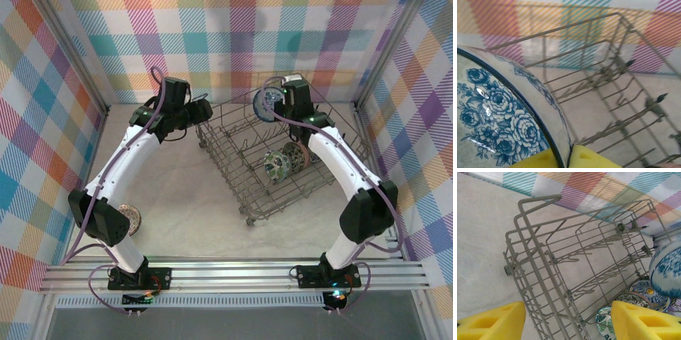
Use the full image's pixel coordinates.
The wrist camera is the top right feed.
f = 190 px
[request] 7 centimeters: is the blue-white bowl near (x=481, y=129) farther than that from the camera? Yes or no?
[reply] Yes
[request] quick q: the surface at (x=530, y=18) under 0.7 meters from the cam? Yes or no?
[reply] Yes
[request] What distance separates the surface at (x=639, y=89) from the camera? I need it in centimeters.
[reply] 44.0
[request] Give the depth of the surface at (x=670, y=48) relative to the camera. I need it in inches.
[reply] 17.6
